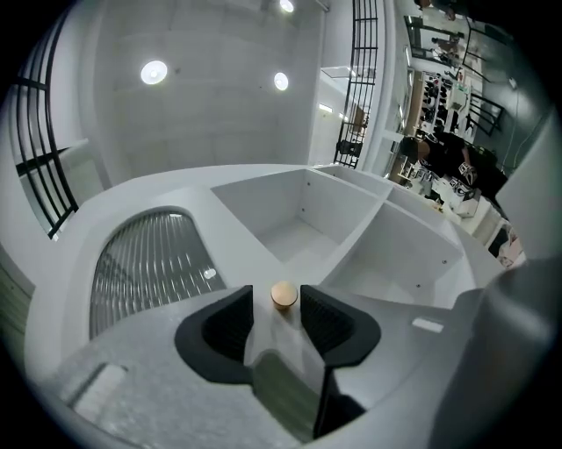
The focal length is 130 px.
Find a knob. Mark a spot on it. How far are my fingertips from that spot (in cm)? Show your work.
Where the fingertips would meet: at (289, 282), depth ≈ 11.0 cm
Knob: at (284, 295), depth ≈ 10.0 cm
Forward = object depth - fingertip depth = 10.0 - 11.0 = -1.0 cm
Right of the fingertips ≈ -0.5 cm
Down from the fingertips ≈ 0.6 cm
Straight-line distance = sqrt(forward^2 + right^2 + down^2) = sqrt((-1.0)^2 + (-0.5)^2 + 0.6^2) = 1.3 cm
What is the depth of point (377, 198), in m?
0.36
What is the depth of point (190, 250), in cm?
15.5
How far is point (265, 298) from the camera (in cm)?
11.3
